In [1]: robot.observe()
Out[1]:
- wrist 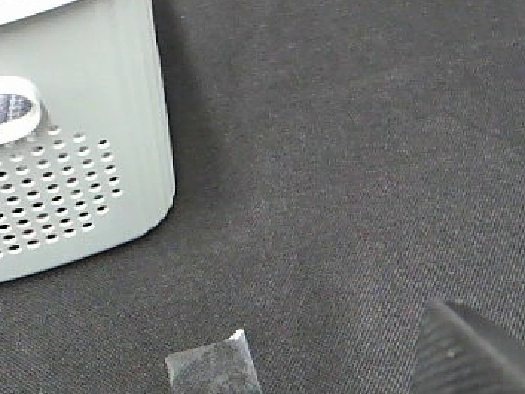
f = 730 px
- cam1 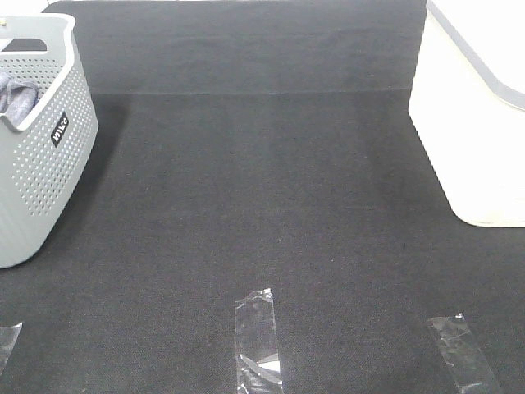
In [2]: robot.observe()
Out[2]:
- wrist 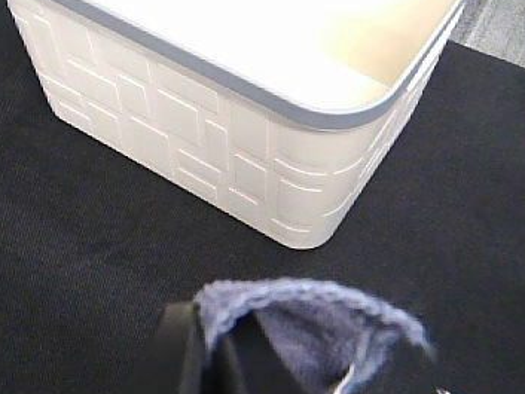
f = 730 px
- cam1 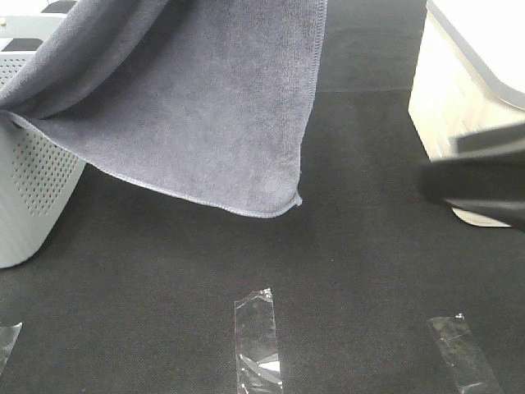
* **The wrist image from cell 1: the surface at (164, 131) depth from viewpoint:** 0.392 m
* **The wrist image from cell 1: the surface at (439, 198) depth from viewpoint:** 0.441 m
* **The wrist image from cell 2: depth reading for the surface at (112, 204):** 0.562 m
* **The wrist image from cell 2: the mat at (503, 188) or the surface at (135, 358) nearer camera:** the surface at (135, 358)
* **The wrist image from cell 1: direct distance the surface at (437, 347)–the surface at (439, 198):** 0.336 m
